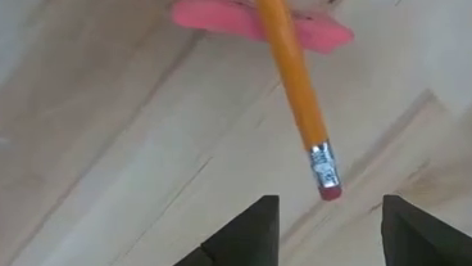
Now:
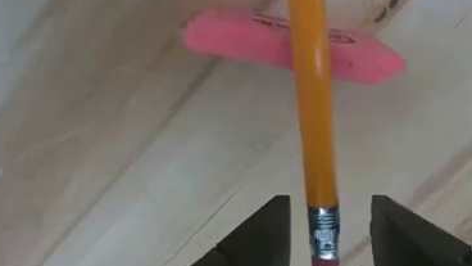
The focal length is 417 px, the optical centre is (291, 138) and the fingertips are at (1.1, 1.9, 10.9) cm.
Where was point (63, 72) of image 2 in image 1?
[63, 49]
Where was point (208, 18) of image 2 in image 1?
out of view
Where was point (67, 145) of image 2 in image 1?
[66, 114]
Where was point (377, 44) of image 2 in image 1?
[331, 21]
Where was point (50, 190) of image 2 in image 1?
[51, 155]
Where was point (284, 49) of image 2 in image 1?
[256, 25]
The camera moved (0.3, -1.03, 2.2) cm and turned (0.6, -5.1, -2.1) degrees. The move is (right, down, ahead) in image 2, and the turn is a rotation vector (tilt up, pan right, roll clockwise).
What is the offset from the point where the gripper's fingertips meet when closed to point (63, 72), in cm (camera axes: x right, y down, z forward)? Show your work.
Match in image 1: (63, 49)
Lens distortion: small
Corrected for the turn = (63, 49) rotated by (-0.6, 5.1, 2.1) degrees = (113, 50)
Shift in x = 113 - 63 = 50 px
Pixels from centre = 113 - 291 = -178 px
Depth = (focal length · move right - pixels from centre · move ahead) / shift = (417 · 0.3 - (-178) · 2.2) / 50 = (125.1 - (-391.6)) / 50 = 516.7 / 50 = 10.3 cm
Right of the camera = (x - centre x) · depth / focal length = (63 - 291) · 10.3 / 417 = -5.6 cm
Down from the camera = (y - centre y) · depth / focal length = (72 - 138) · 10.3 / 417 = -1.6 cm
From the fingertips = (right, down, depth) - fingertips = (-5.6, -1.6, 10.3) - (1.1, 1.9, 10.9) = (-6.7, -3.5, -0.6) cm
Is that point where the fingertips would close? no
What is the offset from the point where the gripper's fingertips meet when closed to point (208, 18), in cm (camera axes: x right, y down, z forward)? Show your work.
Match in image 1: out of view, so can't triangulate
Estimated depth ≈ 9.0 cm
Right of the camera = (x - centre x) · depth / focal length = (208 - 291) · 9.0 / 417 = -1.8 cm
Down from the camera = (y - centre y) · depth / focal length = (18 - 138) · 9.0 / 417 = -2.6 cm
From the fingertips = (right, down, depth) - fingertips = (-1.8, -2.6, 9.0) - (1.1, 1.9, 10.9) = (-2.9, -4.5, -1.9) cm
Is that point where the fingertips would close? no
